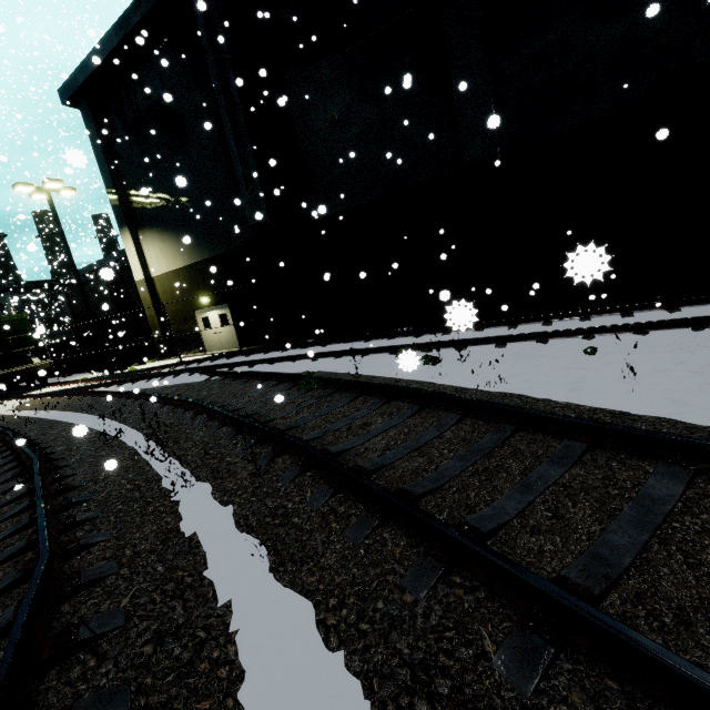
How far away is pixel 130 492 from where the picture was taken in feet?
16.1

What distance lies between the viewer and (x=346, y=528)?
3164mm

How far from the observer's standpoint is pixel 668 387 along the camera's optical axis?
4.73 metres

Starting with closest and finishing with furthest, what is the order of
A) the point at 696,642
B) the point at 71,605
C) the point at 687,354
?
the point at 696,642 → the point at 71,605 → the point at 687,354

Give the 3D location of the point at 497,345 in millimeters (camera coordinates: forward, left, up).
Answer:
(8195, -3291, 218)

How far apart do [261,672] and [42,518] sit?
343 cm

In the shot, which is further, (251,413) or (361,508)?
(251,413)

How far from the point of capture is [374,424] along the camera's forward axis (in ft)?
17.4

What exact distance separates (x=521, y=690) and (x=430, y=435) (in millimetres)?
2877

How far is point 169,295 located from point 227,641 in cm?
2216

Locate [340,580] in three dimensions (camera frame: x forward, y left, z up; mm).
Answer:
(2684, 113, -1707)

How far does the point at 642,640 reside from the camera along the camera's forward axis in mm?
1613

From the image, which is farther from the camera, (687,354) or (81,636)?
(687,354)

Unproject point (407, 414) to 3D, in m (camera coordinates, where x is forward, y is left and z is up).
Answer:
(5.32, -0.79, -0.89)

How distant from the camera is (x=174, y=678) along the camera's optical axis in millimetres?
2209

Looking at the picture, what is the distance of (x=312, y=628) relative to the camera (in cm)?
240

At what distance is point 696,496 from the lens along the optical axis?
106 inches

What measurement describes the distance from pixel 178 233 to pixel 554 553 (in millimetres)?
21722

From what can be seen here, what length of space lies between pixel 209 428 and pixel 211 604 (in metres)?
4.29

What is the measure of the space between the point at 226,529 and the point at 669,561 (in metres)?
3.66

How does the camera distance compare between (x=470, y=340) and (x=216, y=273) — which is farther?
(x=216, y=273)

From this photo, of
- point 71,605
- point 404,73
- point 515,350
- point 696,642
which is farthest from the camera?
point 404,73

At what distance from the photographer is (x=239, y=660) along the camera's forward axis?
2293mm
